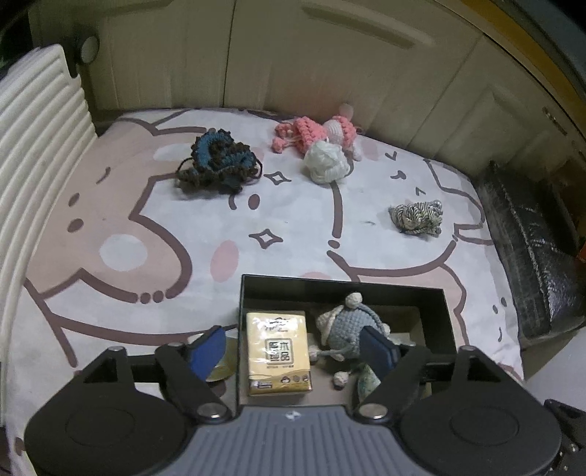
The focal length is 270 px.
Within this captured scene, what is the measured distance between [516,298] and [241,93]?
1.930ft

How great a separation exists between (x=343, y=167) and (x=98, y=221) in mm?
320

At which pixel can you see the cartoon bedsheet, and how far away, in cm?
(109,227), 26.9 cm

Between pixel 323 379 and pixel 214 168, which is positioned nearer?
pixel 323 379

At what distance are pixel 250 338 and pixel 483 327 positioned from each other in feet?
1.088

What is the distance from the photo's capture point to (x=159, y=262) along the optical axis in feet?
0.863

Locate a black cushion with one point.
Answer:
(530, 249)

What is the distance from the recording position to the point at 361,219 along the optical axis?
0.350m

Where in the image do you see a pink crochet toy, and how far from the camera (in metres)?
(314,132), 0.355 metres

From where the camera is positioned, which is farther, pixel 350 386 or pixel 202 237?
pixel 202 237

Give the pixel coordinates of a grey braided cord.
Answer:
(418, 216)

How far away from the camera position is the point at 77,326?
0.697 ft

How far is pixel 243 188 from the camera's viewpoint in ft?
1.075

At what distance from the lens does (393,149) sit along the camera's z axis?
43.6cm

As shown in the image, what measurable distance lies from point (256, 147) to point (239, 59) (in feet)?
0.481

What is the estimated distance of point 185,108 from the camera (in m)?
0.375

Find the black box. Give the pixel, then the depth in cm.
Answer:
(344, 285), 22.6 cm

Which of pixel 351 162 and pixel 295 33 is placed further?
pixel 351 162

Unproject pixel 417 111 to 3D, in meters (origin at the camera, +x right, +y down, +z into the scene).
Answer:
(0.217, -0.270, 0.380)

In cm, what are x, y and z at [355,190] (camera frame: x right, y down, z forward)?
(9.1, -11.0, 37.5)

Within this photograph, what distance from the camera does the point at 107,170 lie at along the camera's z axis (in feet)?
0.993

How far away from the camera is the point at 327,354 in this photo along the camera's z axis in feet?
0.762

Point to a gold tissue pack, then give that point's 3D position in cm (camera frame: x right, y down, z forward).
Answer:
(277, 353), at (-1.2, 7.1, 21.9)
